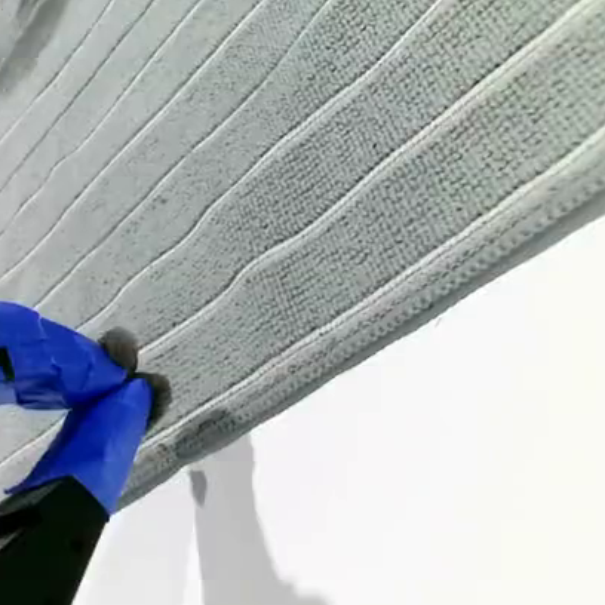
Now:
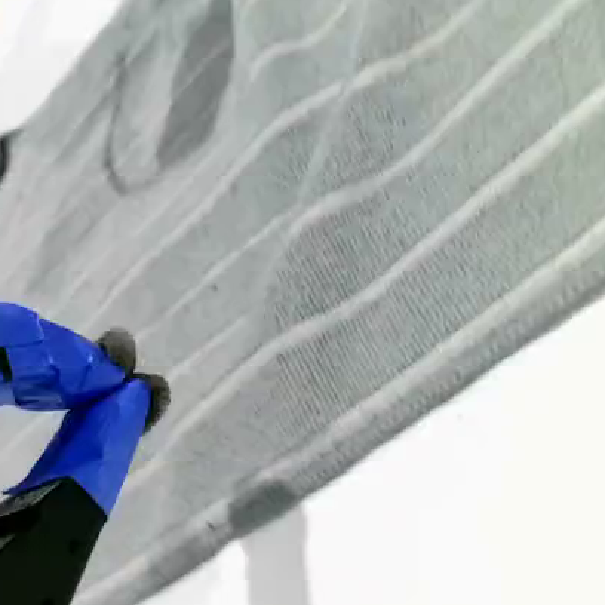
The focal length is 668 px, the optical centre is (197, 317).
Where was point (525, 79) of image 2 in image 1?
out of view
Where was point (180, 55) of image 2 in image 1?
out of view
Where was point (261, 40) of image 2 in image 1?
out of view
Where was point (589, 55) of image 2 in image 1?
out of view
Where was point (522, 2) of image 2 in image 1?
out of view
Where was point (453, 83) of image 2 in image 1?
out of view
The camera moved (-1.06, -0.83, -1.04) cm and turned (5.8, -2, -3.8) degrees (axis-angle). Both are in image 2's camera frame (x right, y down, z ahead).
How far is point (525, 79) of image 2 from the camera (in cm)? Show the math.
Match in image 1: out of view, so can't triangulate
Depth by eye ~ 14.6 cm
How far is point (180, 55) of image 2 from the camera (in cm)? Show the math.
Match in image 1: out of view, so can't triangulate
Depth by eye ~ 28.1 cm
